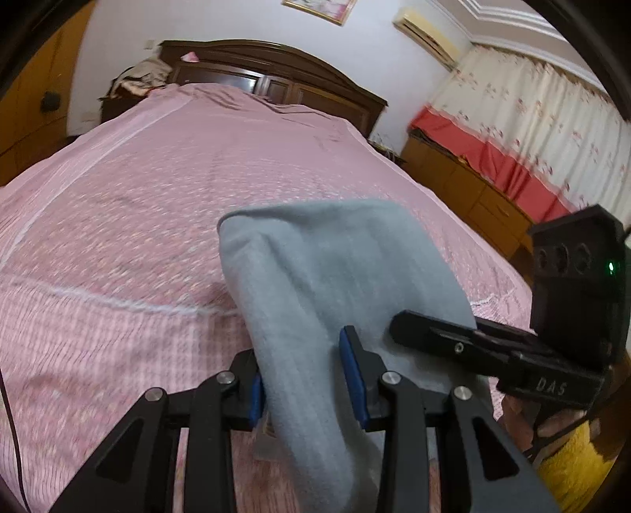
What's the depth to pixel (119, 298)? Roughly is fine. ~17 cm
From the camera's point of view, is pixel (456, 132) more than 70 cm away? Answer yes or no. yes
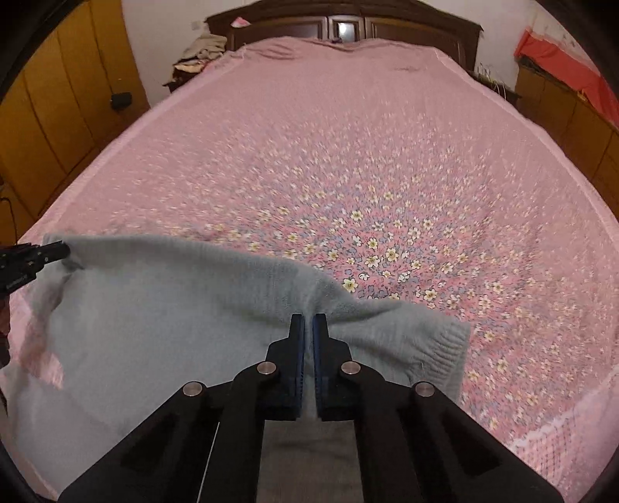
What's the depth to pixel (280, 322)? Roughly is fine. ~14 cm
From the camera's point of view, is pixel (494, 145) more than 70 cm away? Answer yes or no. no
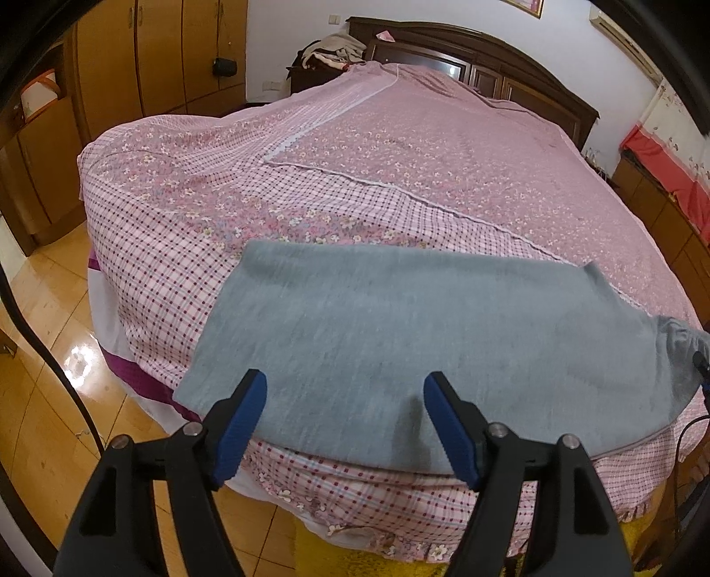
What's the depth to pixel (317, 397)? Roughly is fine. ~13 cm
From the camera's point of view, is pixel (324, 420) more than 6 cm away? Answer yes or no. yes
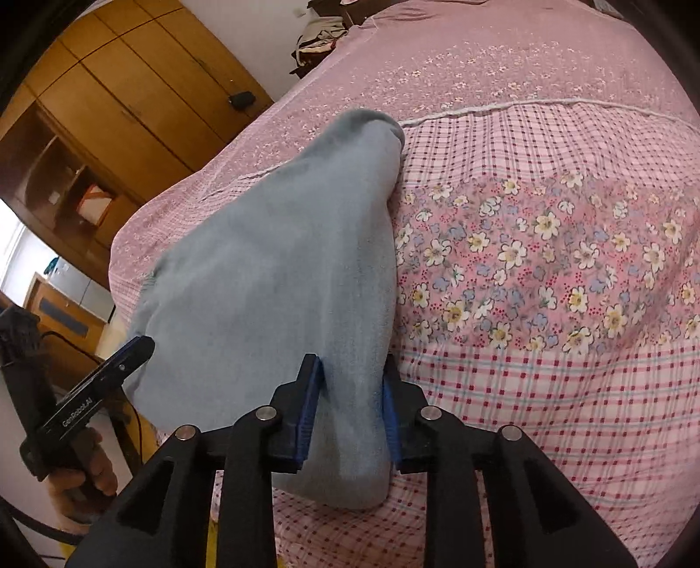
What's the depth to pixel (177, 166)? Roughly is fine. ~143 cm
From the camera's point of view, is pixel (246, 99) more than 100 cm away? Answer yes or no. yes
